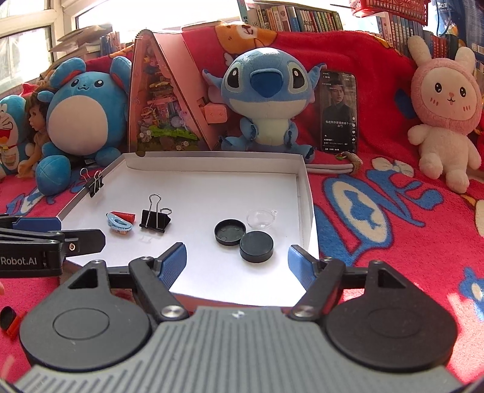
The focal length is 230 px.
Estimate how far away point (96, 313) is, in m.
0.05
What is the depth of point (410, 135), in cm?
33.8
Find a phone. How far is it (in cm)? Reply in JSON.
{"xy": [336, 88], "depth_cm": 36.6}
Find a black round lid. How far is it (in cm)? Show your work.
Location: (256, 243)
Opposite edges: (240, 246), (273, 246)
Span in the image = 273 − 240 = 33 px
Actual span ≈ 3.2 cm
Depth = focal length × actual span ÷ span in the image = 230 × 3.2 ÷ 33 = 22.3 cm
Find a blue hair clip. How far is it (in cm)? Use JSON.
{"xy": [118, 224], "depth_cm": 23.7}
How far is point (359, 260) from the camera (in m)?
0.20
